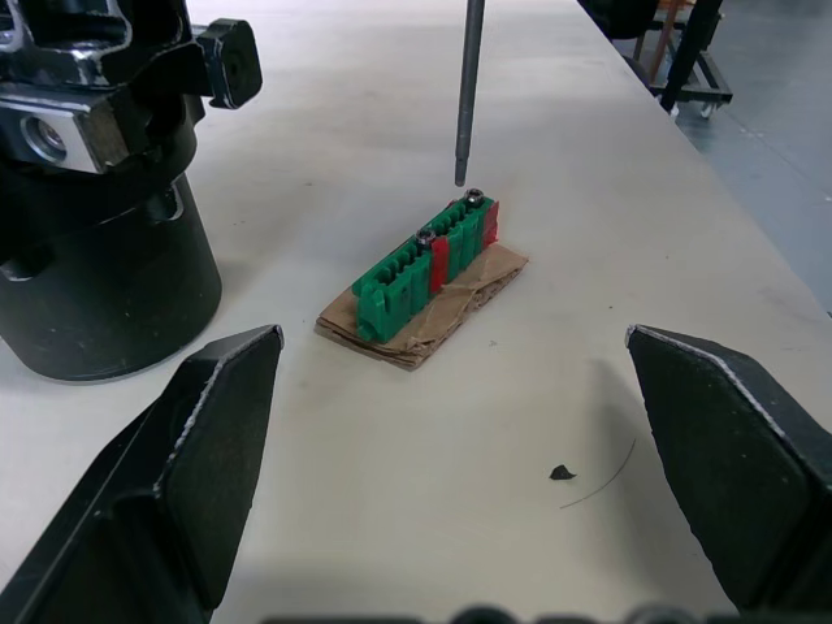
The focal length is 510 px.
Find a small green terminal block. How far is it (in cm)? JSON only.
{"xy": [394, 291], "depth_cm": 10.9}
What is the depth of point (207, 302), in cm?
12.1
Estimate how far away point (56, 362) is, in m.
0.104
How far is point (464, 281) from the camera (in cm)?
13.1
